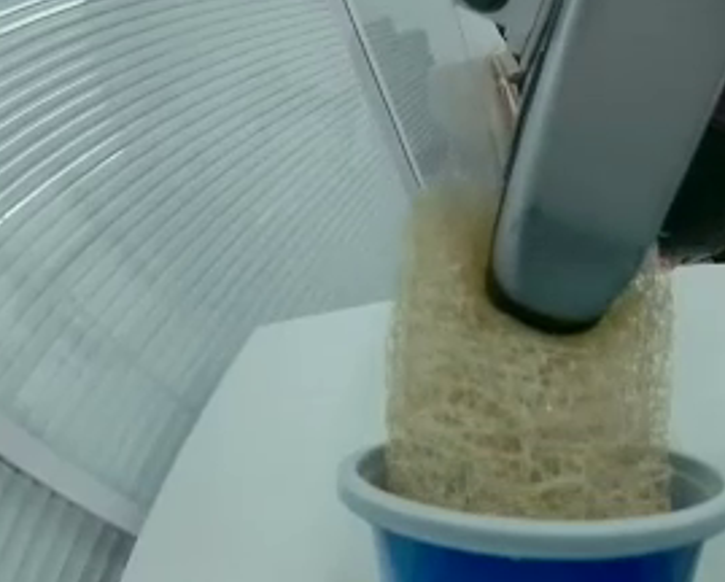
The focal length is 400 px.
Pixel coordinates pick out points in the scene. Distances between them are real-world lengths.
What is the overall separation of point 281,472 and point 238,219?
429mm

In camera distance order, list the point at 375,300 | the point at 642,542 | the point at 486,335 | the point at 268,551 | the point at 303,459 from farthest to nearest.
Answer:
the point at 375,300
the point at 303,459
the point at 268,551
the point at 486,335
the point at 642,542

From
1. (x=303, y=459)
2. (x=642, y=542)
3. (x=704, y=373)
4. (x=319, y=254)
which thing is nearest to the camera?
(x=642, y=542)

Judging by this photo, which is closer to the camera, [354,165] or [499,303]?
[499,303]

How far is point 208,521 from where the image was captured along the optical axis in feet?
1.08

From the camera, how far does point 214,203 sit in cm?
62.5

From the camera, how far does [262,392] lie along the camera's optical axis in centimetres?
43.6

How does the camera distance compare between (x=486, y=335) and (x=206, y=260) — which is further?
(x=206, y=260)

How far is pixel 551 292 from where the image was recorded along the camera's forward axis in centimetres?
6.0

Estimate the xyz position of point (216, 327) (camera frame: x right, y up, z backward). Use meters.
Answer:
(-0.199, -0.043, -0.586)

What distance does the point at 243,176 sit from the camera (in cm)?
67.9

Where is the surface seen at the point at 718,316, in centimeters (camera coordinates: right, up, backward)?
(26.5, 0.0, -23.6)

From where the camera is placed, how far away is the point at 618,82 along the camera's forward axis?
5.1 cm

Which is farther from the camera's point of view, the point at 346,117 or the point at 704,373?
the point at 346,117

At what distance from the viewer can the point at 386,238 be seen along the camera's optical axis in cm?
101.3

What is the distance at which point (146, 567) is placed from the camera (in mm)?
325

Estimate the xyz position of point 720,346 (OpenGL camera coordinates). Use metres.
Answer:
(0.250, -0.022, -0.216)

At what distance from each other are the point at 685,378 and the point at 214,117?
0.69 meters

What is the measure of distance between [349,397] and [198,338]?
0.28 metres

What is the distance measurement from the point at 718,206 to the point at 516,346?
0.10 metres

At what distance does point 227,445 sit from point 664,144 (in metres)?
0.42

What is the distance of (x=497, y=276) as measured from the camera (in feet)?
0.21

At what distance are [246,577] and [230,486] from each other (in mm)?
97
